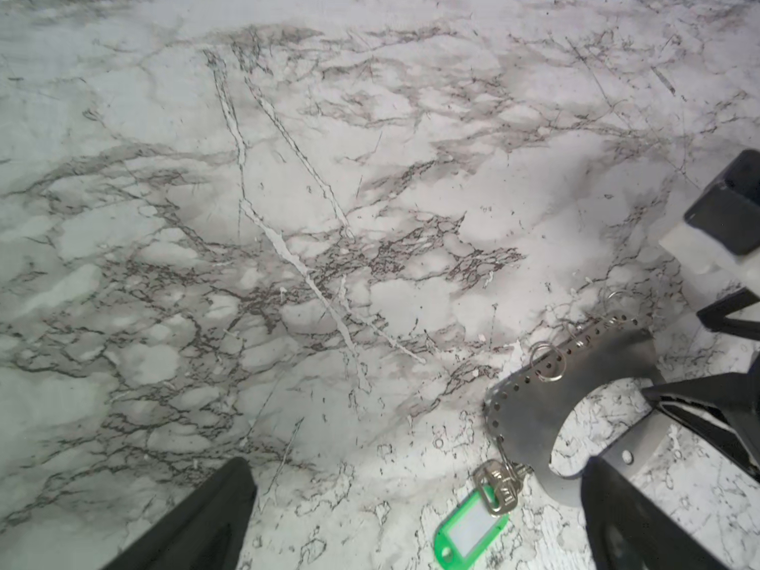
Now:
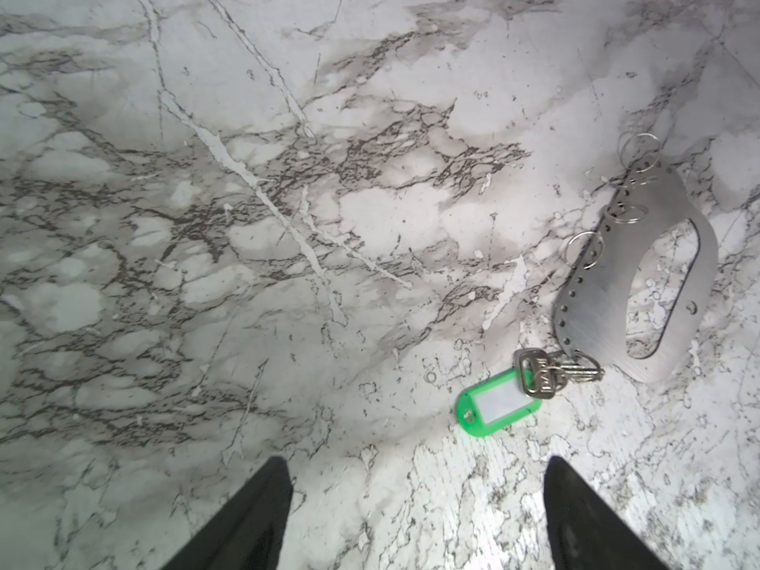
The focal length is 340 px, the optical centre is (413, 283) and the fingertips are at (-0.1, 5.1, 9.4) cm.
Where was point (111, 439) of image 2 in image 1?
[171, 479]
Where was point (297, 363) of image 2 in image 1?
[327, 422]
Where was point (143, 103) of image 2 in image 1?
[228, 208]
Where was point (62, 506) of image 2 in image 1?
[124, 535]
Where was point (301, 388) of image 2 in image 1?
[329, 445]
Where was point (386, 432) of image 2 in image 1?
[398, 491]
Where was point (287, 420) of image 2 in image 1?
[315, 473]
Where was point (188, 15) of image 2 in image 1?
[267, 146]
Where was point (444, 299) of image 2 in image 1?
[452, 374]
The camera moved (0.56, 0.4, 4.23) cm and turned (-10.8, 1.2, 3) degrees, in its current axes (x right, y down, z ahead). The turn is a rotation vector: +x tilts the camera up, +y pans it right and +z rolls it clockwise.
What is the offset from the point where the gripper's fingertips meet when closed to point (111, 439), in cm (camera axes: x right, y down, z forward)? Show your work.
Match in image 1: (171, 479)
Lens distortion: small
With the camera's turn undone = (171, 479) rotated by (10.8, -1.2, -3) degrees = (190, 414)
Parallax in x = 190 - 111 = 79 px
Pixels from centre = 190 - 413 = -223 px
Depth = (focal length · move right - pixels from centre · move ahead) / parallax = (340 · 0.56 - (-223) · 4.23) / 79 = (190.4 - (-943.29)) / 79 = 1133.69 / 79 = 14.4 cm
Right of the camera ≈ -12.9 cm
Down from the camera ≈ 6.2 cm
From the fingertips = (right, down, depth) - fingertips = (-12.9, 6.2, 14.4) - (-0.1, 5.1, 9.4) = (-12.8, 1.1, 5.0) cm
Is that point where the fingertips would close? no
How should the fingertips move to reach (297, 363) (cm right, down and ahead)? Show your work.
Match in image 1: (327, 422)
Lens distortion: small
With the camera's turn undone = (327, 422) rotated by (10.8, -1.2, -3) degrees = (330, 356)
Parallax in x = 330 - 297 = 33 px
Pixels from centre = 330 - 413 = -83 px
Depth = (focal length · move right - pixels from centre · move ahead) / parallax = (340 · 0.56 - (-83) · 4.23) / 33 = (190.4 - (-351.09)) / 33 = 541.49 / 33 = 16.4 cm
Right of the camera ≈ -5.6 cm
Down from the camera ≈ 3.6 cm
From the fingertips = (right, down, depth) - fingertips = (-5.6, 3.6, 16.4) - (-0.1, 5.1, 9.4) = (-5.5, -1.5, 7.0) cm
Is that point where the fingertips would close? no
